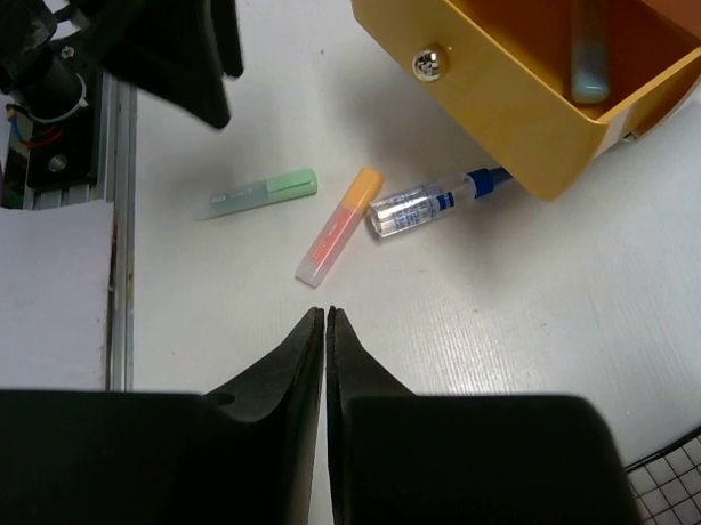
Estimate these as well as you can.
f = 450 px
Query: Say the depth of the point at column 59, row 206. Report lengths in centimeters.
Result: 44.1 cm
Query: Let me know whether the open orange drawer at pixel column 516, row 93 is farther from the camera than 10 cm.
Result: yes
Query: Depth-wise, which is further back, the point at column 464, row 315 or the point at column 578, row 118?
Result: the point at column 464, row 315
Query: Is the point at column 444, row 427 farther from the camera than the point at column 74, row 323?
Result: no
Query: Distance, the open orange drawer at pixel column 516, row 93 to the point at column 444, row 427, in centimeters?
Result: 25.6 cm
Query: If you measured straight from the point at column 578, row 118 to the point at column 464, row 315 with a ruler, what would you get, in centimeters?
Result: 18.3 cm
